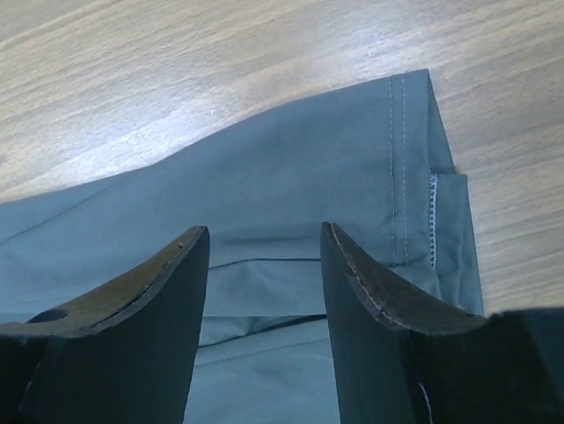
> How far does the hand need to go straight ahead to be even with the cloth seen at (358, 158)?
71 mm
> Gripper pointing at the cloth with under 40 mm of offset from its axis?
no
